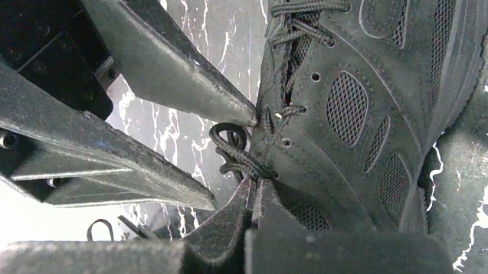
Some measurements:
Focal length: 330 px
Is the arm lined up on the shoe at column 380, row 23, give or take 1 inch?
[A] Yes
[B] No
[B] No
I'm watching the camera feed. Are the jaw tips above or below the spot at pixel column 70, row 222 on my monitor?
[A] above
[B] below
[A] above
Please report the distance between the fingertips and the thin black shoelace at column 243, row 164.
0.5 inches.
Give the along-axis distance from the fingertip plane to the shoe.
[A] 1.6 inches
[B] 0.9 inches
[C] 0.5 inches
[A] 1.6 inches
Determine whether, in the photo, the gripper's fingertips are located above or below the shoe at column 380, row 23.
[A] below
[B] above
[A] below
